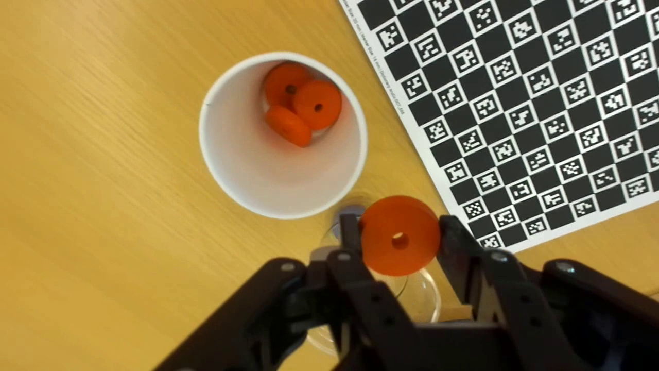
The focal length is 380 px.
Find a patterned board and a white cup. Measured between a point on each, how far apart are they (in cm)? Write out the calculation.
Patterned board: pixel (520, 78), depth: about 27.3 cm
White cup: pixel (287, 181), depth: about 24.2 cm
Gap across the image: about 18.2 cm
Depth gap = 27.3 - 24.2 = 3.1 cm
Distance = sqrt(gap across the image^2 + depth gap^2) = sqrt(18.2^2 + 3.1^2) = 18.5 cm
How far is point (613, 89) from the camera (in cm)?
27.2
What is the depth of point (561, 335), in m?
0.083
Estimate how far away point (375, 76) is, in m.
0.287
